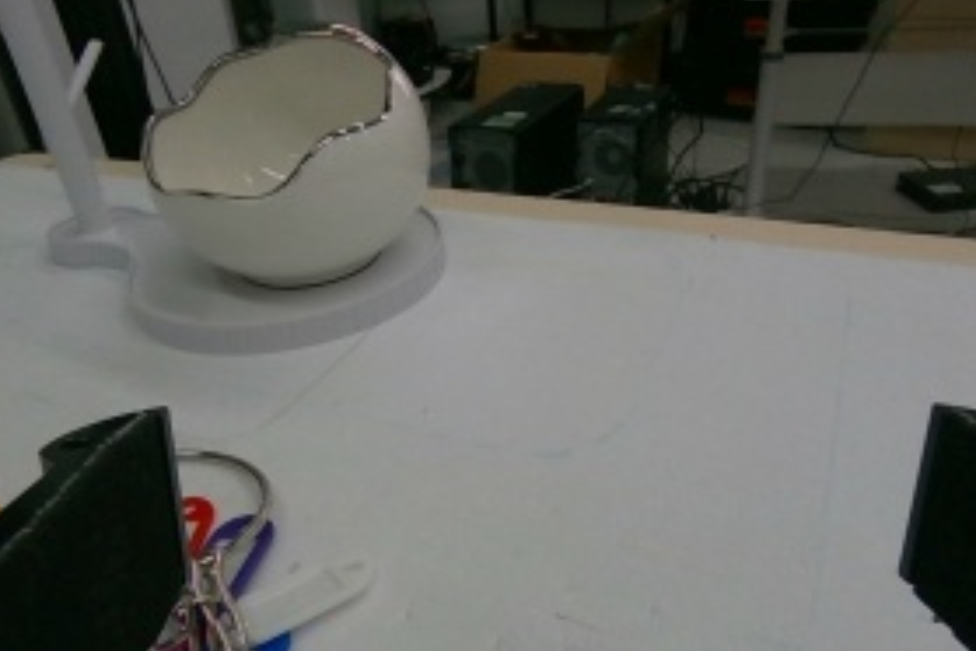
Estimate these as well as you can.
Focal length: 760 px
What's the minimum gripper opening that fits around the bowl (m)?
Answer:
0.126 m
